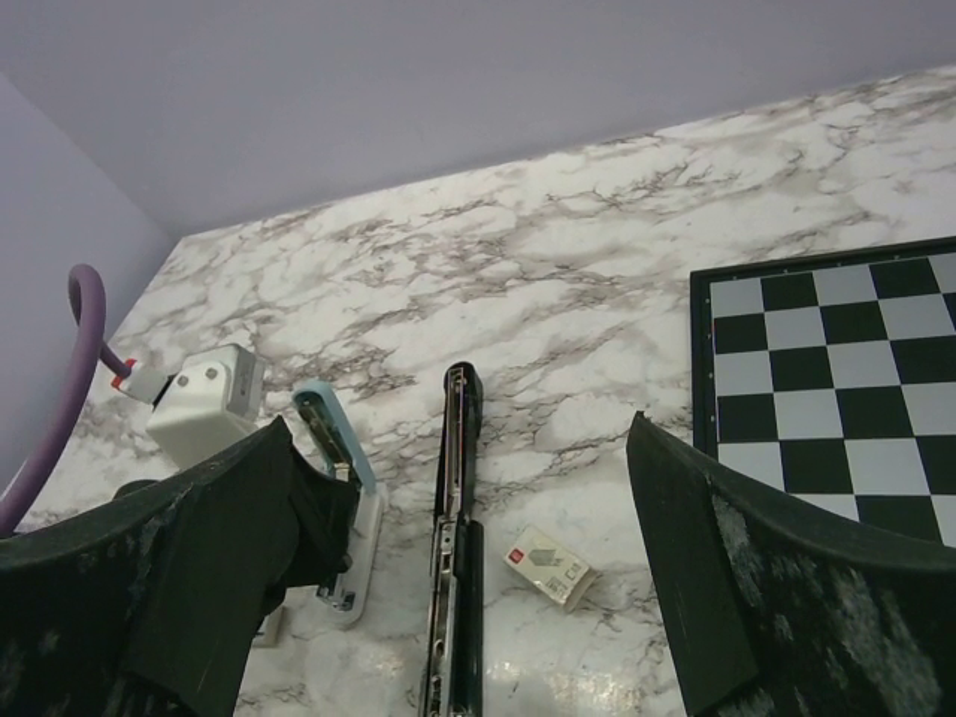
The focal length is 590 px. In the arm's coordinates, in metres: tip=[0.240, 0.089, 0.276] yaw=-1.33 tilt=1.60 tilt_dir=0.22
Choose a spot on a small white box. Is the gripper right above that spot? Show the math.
Small white box: pixel (550, 565)
Going straight down, the gripper lands at: (646, 682)
Offset right in the image ≈ -0.045 m
Offset up in the image ≈ 0.070 m
Image right, in the arm's axes = (cos(yaw), sin(yaw)) = (cos(-1.33), sin(-1.33)) = (0.238, -0.971)
Image up, in the arm's axes = (-sin(yaw), cos(yaw)) = (0.971, 0.238)
Move = offset right × image right + offset up × image up = -0.045 × (0.238, -0.971) + 0.070 × (0.971, 0.238) = (0.057, 0.060) m
Target = tip + move = (0.240, 0.089) + (0.057, 0.060) = (0.297, 0.149) m
Distance to move = √(0.057² + 0.060²) = 0.083 m
Lined up (within 0.02 m)? 0.083 ≥ 0.02, so no
